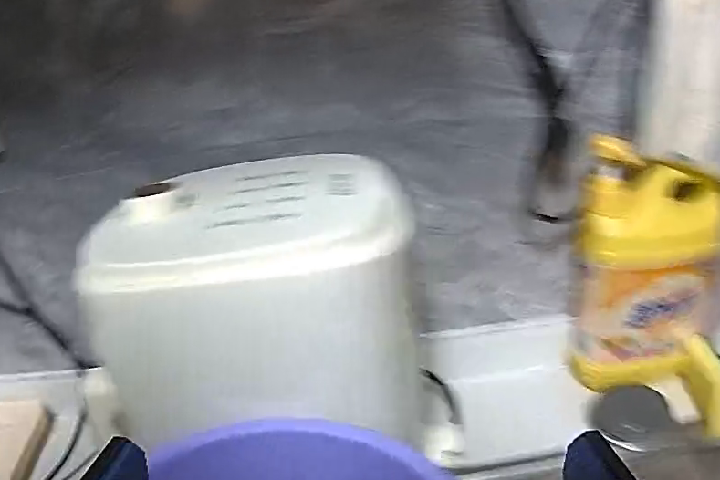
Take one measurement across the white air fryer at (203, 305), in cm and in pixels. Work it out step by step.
Physical size: about 18.7 cm
Edges: (82, 311), (411, 296)
Size in pixels = sqrt((411 - 82)^2 + (311 - 296)^2) = 329 px
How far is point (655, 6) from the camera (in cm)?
38.2
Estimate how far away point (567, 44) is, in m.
0.436
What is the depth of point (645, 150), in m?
0.424
